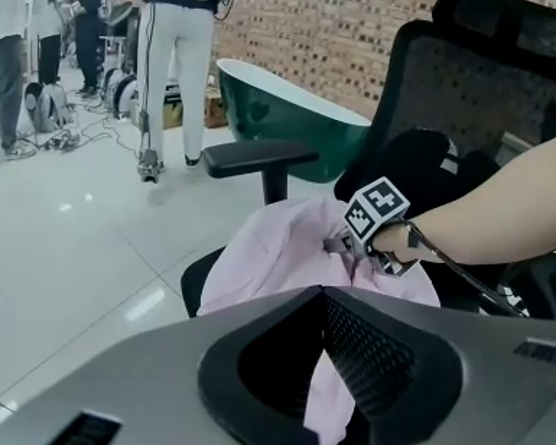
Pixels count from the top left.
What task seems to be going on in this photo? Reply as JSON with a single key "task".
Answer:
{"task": "handling a pink cloth on an office chair"}
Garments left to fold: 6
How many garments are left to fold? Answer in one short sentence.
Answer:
There are 6 garments left to fold.
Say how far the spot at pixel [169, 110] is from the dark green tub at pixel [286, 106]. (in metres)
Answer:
Estimated: 1.21 metres.
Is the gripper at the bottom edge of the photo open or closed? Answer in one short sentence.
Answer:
The gripper looks closed, with its jaw tips together.
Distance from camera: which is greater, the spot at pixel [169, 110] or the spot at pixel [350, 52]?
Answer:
Looks like the spot at pixel [169, 110].
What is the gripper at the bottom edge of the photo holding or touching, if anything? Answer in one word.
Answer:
Cloth
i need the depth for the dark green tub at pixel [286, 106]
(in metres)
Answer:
About 1.25 metres.
